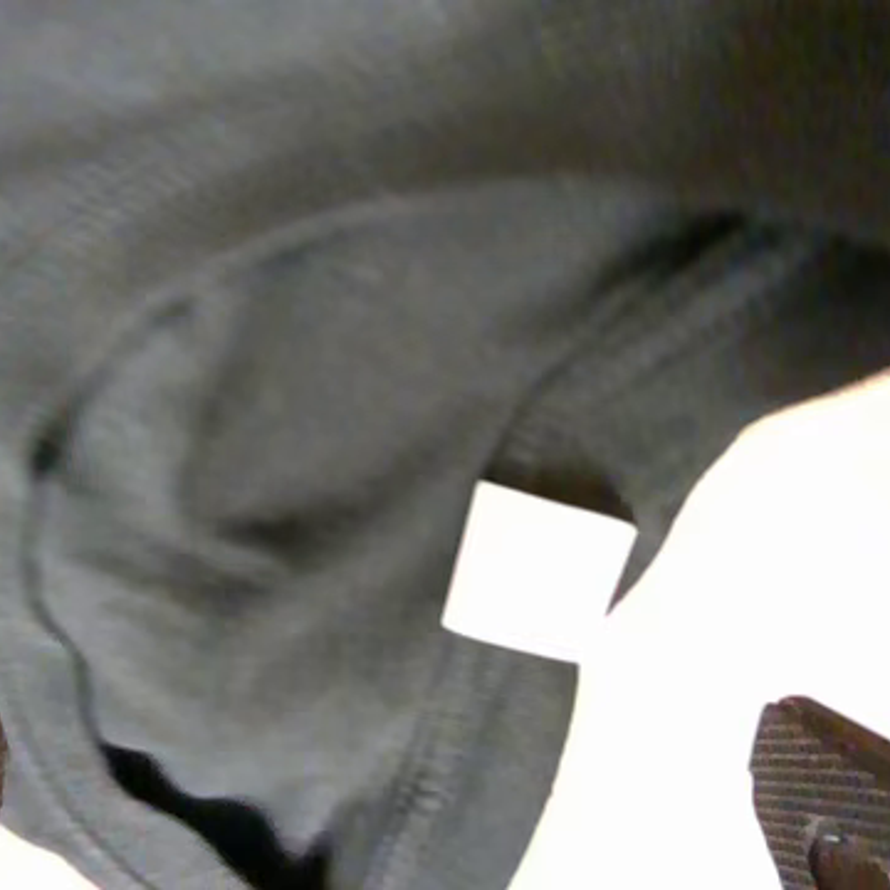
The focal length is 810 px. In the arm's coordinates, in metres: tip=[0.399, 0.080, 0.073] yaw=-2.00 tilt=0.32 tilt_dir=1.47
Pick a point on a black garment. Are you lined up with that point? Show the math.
Black garment: at (176, 275)
Where the gripper would land: (495, 434)
Offset right in the image ≈ -0.067 m
Offset up in the image ≈ 0.024 m
Image right, in the arm's axes = (cos(yaw), sin(yaw)) = (cos(-2.00), sin(-2.00)) = (-0.416, -0.909)
Image up, in the arm's axes = (-sin(yaw), cos(yaw)) = (0.909, -0.416)
Move = offset right × image right + offset up × image up = -0.067 × (-0.416, -0.909) + 0.024 × (0.909, -0.416) = (0.050, 0.051) m
New position = tip + move = (0.399, 0.080) + (0.050, 0.051) = (0.449, 0.131) m
Distance to move = √(0.050² + 0.051²) = 0.071 m
Lined up (within 0.02 m)? 0.071 ≥ 0.02, so no
